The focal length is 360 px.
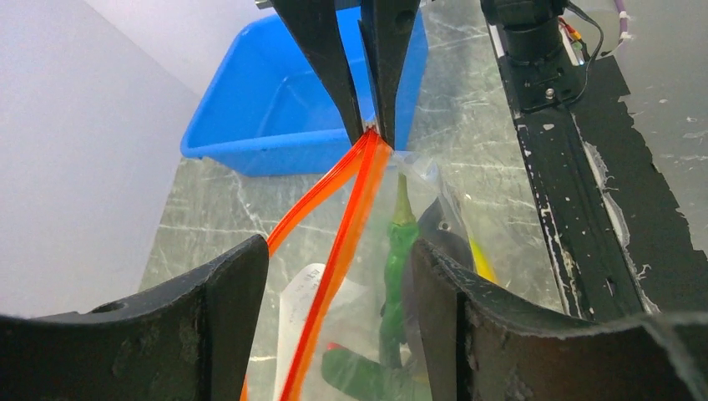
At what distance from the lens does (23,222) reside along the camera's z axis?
558 millimetres

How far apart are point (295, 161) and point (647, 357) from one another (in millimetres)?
539

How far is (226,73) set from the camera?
2.196 feet

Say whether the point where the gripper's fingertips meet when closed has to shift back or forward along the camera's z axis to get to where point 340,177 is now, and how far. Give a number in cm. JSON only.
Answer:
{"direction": "forward", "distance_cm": 3.8}

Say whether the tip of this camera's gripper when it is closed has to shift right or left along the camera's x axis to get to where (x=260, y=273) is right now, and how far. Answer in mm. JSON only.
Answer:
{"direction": "left", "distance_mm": 29}

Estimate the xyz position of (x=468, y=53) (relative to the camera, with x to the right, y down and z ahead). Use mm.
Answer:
(180, -233, 559)

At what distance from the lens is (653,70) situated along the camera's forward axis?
0.403 m

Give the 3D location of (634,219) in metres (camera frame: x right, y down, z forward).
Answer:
(0.272, 0.016, 0.344)

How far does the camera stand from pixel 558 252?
36.8cm

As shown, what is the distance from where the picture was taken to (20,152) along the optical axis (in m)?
0.575

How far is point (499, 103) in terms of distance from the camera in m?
0.488

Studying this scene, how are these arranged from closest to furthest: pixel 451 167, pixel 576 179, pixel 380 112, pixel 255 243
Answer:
1. pixel 255 243
2. pixel 380 112
3. pixel 576 179
4. pixel 451 167

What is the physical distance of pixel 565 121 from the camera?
42.6 centimetres

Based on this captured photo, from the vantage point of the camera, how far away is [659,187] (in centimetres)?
34.7

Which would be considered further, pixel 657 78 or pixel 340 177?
pixel 657 78

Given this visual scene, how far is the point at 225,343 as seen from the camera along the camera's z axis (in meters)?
0.101

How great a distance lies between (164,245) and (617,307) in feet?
2.387

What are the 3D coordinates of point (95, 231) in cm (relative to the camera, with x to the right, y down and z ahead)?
(-46.8, 5.3, 64.8)

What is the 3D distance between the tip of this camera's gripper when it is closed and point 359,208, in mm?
30

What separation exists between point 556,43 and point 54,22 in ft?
2.793

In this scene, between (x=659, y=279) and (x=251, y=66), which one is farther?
(x=251, y=66)

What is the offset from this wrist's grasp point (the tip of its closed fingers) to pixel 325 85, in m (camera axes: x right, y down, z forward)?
(-0.006, -0.068, 0.007)

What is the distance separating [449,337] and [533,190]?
0.373 meters

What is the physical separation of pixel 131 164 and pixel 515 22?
0.734m

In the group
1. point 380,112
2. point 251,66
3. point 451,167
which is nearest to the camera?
point 380,112

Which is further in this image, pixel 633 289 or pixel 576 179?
pixel 576 179

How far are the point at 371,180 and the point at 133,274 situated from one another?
0.687 m
